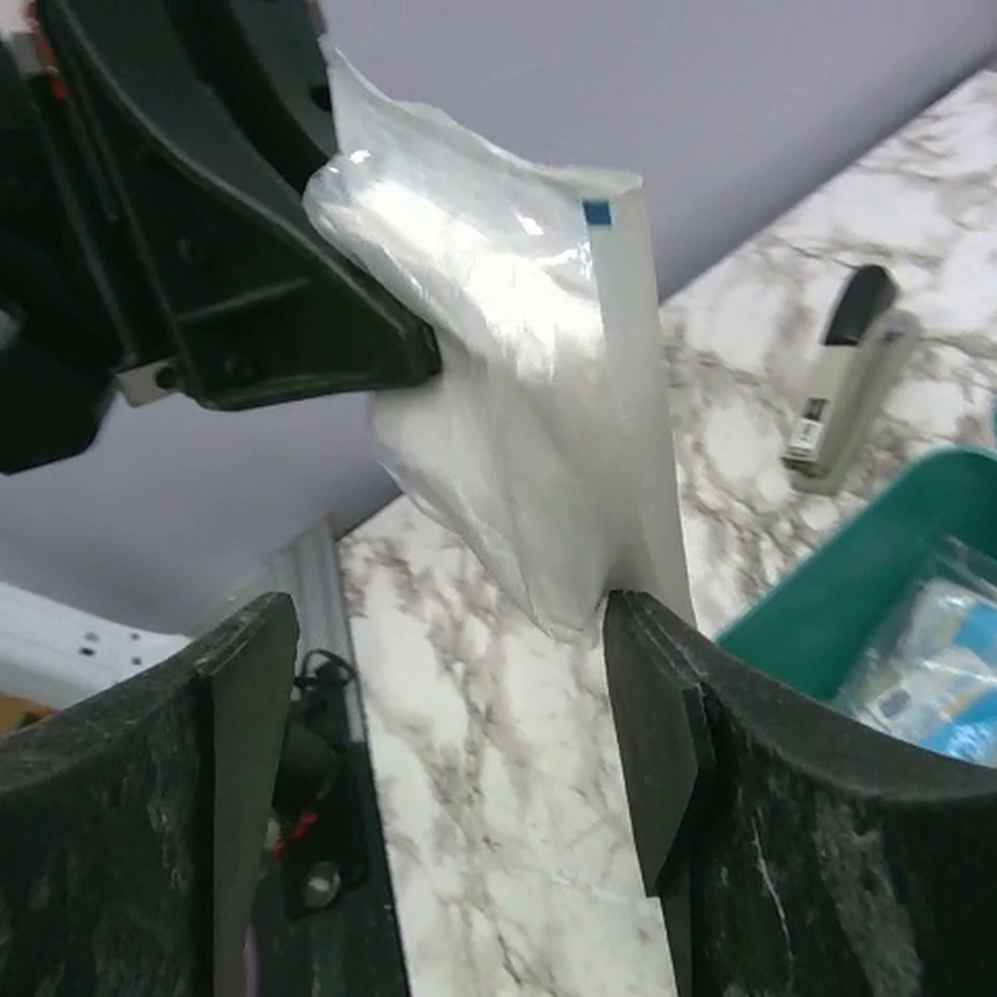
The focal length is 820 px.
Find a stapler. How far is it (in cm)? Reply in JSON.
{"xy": [842, 374], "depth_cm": 50.8}
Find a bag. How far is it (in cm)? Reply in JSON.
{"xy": [514, 397], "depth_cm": 13.2}
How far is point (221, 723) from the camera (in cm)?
10.3
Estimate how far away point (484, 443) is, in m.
0.152
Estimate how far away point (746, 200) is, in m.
0.725
